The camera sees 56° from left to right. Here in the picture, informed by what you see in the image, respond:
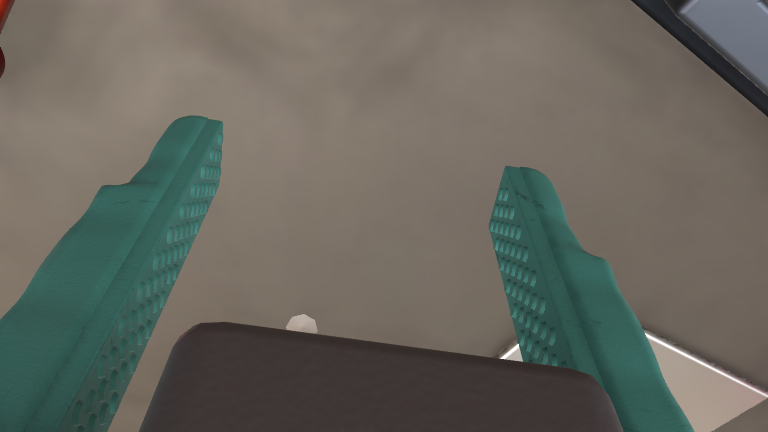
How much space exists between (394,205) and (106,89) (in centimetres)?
10.4

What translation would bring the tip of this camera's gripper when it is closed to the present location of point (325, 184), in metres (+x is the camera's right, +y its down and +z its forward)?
(-0.015, -0.001, 0.085)

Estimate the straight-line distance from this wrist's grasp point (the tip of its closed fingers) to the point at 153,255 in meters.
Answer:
0.065

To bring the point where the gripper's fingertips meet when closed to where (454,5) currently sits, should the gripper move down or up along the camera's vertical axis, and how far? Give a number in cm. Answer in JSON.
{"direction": "up", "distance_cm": 5.2}

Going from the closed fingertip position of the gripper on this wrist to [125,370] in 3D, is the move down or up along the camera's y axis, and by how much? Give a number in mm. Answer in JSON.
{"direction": "down", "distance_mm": 32}

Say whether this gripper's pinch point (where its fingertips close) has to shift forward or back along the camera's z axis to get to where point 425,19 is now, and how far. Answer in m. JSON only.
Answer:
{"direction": "forward", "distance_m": 0.045}

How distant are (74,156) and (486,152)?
5.50 inches

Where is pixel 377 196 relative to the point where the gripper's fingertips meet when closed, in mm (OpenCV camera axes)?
(3, 3, 89)

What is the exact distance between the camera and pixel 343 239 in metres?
0.271

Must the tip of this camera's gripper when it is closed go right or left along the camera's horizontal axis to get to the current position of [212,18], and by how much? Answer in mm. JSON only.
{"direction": "left", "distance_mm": 45}

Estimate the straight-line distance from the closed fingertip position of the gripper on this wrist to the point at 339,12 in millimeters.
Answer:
67

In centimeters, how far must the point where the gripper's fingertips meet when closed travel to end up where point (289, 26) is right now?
6.9

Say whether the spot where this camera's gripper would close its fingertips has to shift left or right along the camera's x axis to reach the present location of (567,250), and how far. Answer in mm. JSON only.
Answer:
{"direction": "right", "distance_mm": 40}

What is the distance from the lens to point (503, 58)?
0.731 feet

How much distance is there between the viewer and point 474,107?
0.234 metres

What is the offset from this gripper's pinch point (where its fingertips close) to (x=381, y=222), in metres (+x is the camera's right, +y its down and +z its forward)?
(0.004, 0.012, 0.097)

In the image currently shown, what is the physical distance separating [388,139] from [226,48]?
0.060 m

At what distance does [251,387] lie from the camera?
0.146 ft

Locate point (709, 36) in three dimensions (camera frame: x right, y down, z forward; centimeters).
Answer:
(7.7, -4.3, 17.1)

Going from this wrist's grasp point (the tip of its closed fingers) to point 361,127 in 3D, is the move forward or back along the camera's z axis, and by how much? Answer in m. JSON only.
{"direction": "forward", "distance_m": 0.070}
